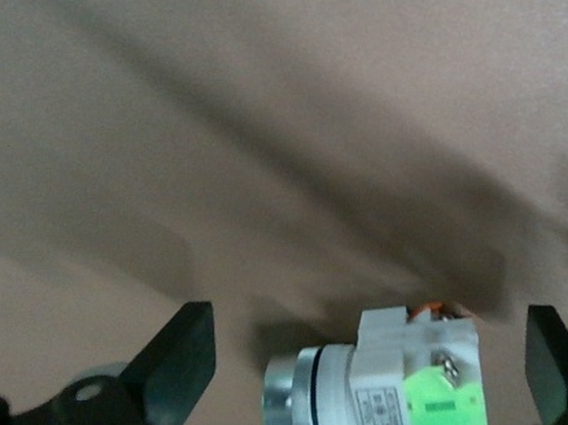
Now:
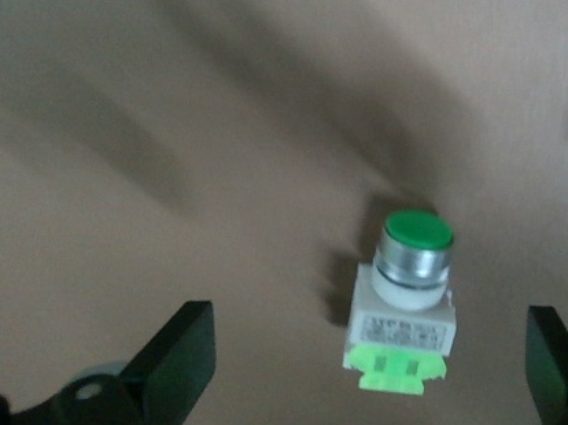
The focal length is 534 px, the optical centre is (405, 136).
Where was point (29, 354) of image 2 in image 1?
hidden
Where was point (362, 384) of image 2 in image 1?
out of view
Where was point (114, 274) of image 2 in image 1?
[285, 242]
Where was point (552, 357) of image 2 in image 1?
on the gripper
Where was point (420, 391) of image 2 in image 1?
out of view
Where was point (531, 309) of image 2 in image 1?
on the gripper
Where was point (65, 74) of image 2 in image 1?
out of view
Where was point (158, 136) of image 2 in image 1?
[332, 29]
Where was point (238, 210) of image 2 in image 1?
[445, 124]
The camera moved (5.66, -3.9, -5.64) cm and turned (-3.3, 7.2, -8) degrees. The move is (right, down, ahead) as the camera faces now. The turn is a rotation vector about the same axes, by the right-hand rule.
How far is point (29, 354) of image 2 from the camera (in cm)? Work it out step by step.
Match in image 1: hidden, so can't triangulate
Depth by eye ~ 22.0 cm
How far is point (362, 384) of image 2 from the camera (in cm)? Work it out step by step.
Match in image 1: out of view, so can't triangulate
Depth by eye ~ 19.4 cm
